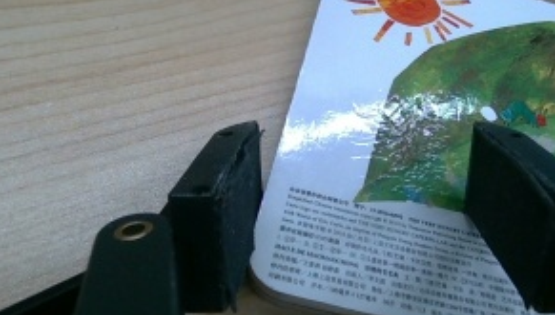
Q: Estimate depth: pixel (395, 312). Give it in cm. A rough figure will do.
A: 10 centimetres
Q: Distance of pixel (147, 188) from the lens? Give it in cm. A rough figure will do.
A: 11 centimetres
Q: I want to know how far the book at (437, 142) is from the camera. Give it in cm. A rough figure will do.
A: 10 centimetres
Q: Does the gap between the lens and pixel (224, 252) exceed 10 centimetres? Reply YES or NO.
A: NO
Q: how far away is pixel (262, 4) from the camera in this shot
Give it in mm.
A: 143 millimetres
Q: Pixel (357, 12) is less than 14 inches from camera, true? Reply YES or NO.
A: YES
